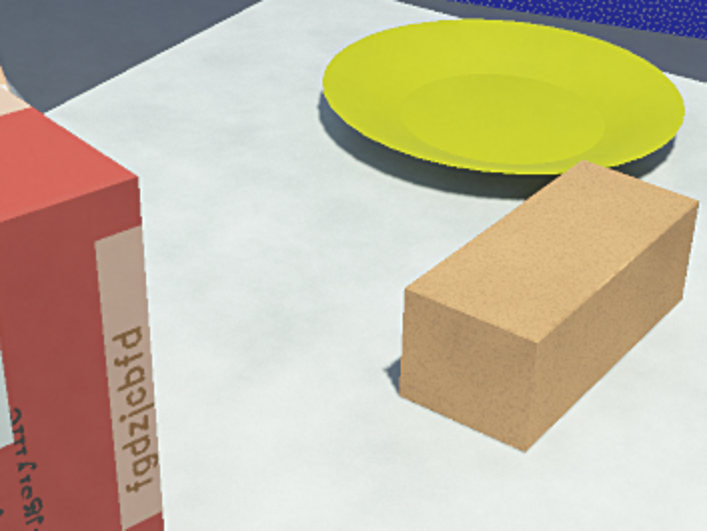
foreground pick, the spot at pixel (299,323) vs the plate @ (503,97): spot at pixel (299,323)
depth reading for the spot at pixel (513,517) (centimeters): 55
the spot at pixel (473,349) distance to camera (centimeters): 57
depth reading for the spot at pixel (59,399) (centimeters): 32
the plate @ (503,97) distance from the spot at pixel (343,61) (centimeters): 10
